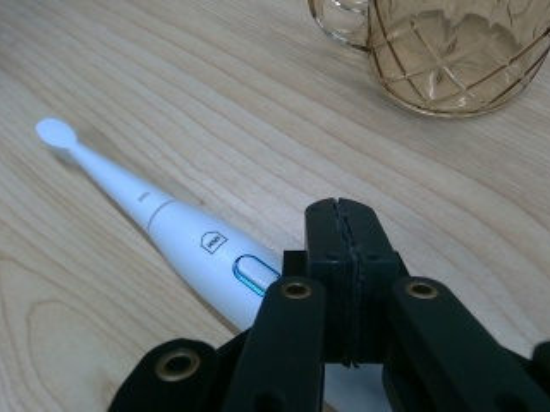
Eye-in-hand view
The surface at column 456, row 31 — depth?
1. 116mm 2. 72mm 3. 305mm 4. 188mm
1. 116mm
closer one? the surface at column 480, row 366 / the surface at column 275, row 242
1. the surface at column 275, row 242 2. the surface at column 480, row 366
2. the surface at column 480, row 366
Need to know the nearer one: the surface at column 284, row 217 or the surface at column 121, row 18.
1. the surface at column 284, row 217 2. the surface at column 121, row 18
1. the surface at column 284, row 217
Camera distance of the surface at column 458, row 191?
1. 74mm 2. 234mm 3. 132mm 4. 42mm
3. 132mm
